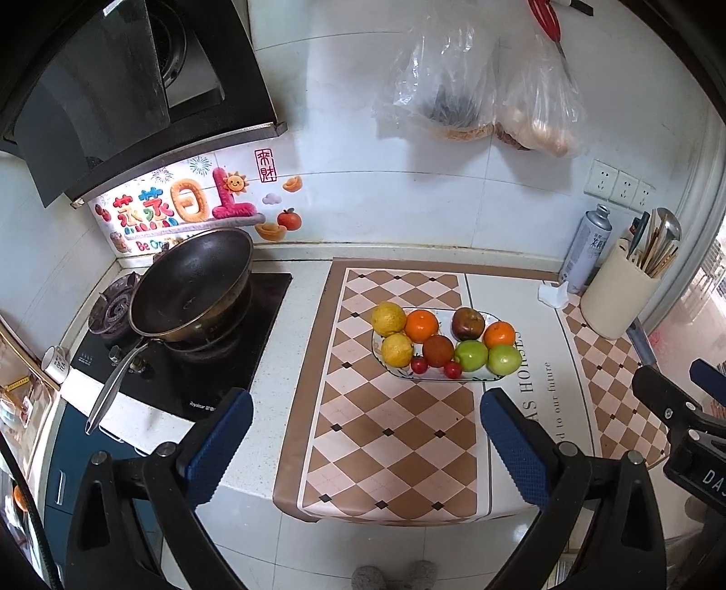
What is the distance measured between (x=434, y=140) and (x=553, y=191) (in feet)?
0.995

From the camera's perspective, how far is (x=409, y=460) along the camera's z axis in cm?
37.8

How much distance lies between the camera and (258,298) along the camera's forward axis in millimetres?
620

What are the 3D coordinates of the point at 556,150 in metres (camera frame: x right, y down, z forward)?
(0.329, -0.269, 0.334)

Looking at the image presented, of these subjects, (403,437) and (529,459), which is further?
(403,437)

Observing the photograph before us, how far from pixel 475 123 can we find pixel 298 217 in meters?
0.446

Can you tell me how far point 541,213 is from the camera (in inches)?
21.11

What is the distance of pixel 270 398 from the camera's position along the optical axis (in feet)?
1.499

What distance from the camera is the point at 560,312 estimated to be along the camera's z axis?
55.3cm

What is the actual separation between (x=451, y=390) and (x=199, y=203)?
738mm

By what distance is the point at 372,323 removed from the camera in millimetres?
490

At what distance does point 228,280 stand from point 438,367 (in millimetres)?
462

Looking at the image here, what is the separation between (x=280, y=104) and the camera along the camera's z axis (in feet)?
1.373

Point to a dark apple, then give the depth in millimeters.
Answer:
(468, 323), 472 millimeters

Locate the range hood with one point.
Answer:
(114,91)

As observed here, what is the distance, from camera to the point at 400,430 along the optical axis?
16.23 inches

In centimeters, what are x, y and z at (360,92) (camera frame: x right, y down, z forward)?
(-0.7, -39.6, 39.9)

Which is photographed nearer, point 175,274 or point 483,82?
point 483,82

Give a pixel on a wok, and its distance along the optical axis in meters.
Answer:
[191, 291], 0.562 meters

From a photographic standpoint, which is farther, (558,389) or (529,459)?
(558,389)

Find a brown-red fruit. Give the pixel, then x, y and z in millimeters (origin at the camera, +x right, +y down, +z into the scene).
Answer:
(438,351), at (122, 71, 448)
